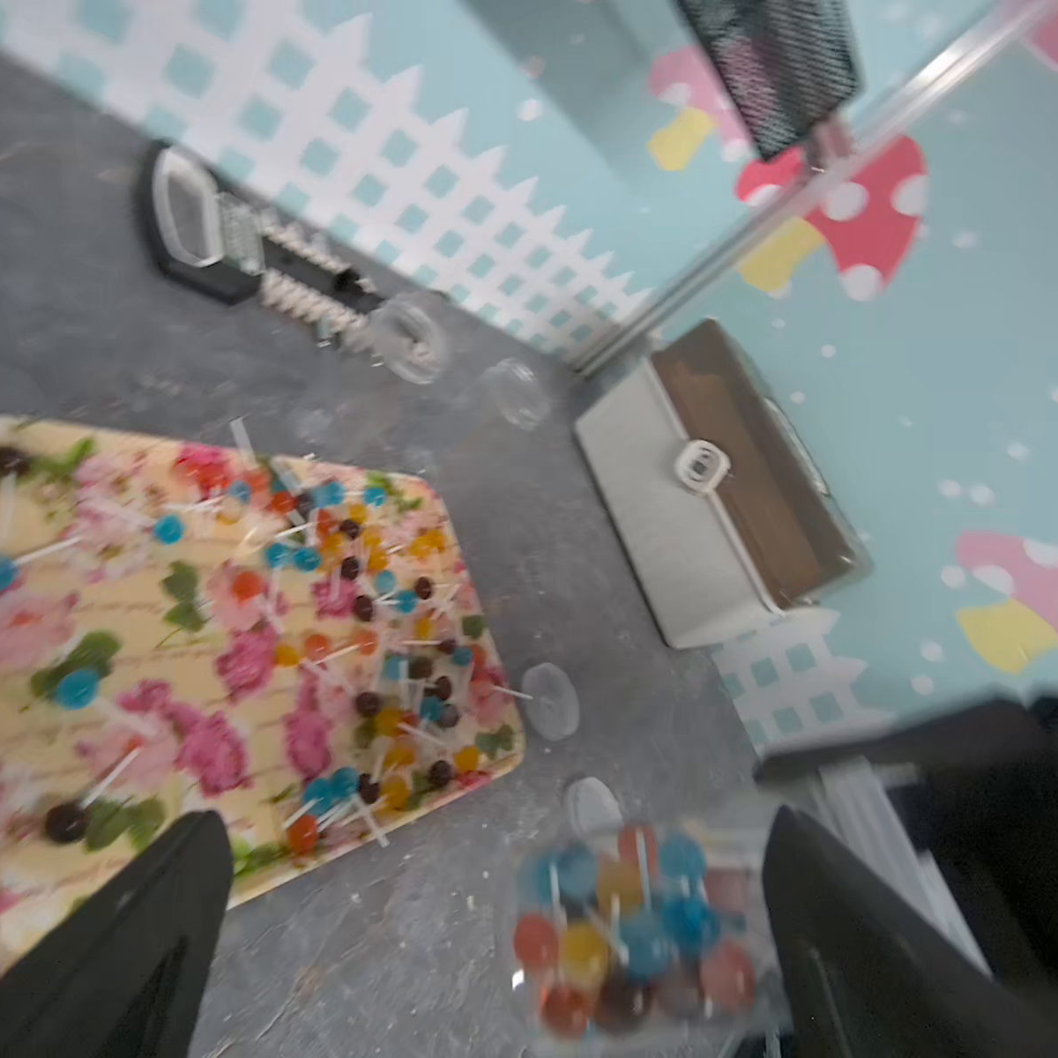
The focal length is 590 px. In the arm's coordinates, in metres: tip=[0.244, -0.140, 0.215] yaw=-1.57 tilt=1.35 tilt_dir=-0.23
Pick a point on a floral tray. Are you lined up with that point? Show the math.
Floral tray: at (150, 626)
Where the gripper would land if lowered vertically: (53, 999)
Gap right in the image ≈ -0.022 m (measured in the arm's xy plane; from this camera angle, the point appears right of the landing spot)
Gap up in the image ≈ 0.126 m
Image right, in the arm's axes = (cos(yaw), sin(yaw)) = (cos(-1.57), sin(-1.57)) = (0.001, -1.000)
Image up, in the arm's axes = (-sin(yaw), cos(yaw)) = (1.000, 0.001)
Move = gap right · image right + gap up · image up = -0.022 · (0.001, -1.000) + 0.126 · (1.000, 0.001) = (0.126, 0.022) m
Goal = tip + move = (0.244, -0.140) + (0.126, 0.022) = (0.370, -0.118) m
Distance to move = √(0.126² + 0.022²) = 0.128 m
Lined up (within 0.02 m)? 0.128 ≥ 0.02, so no
